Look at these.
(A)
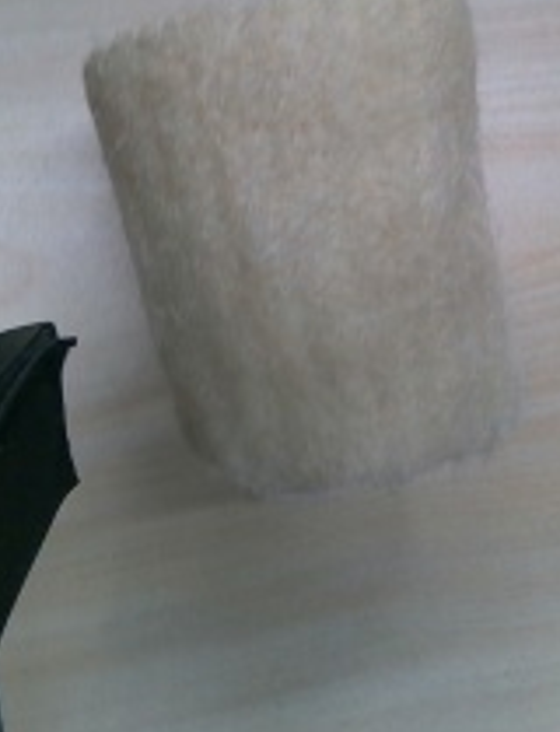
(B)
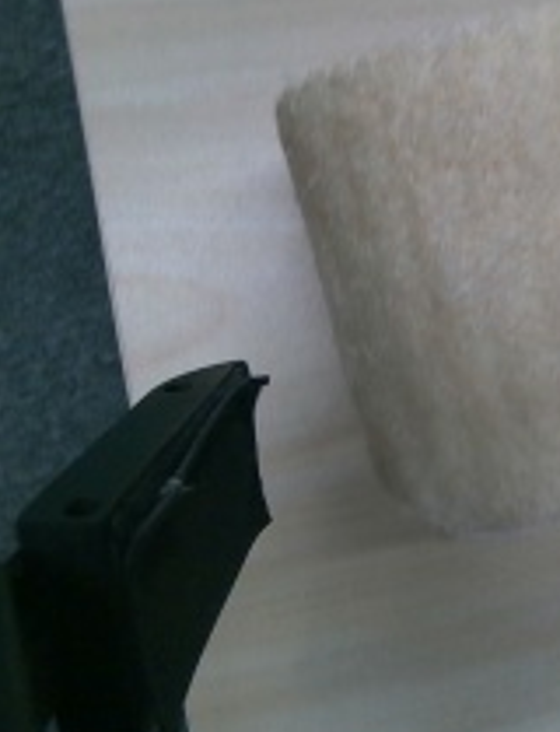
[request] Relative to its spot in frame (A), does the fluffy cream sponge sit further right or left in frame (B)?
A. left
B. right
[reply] B. right
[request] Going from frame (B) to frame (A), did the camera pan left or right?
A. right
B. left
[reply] A. right
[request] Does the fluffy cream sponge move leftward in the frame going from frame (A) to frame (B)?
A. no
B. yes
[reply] A. no
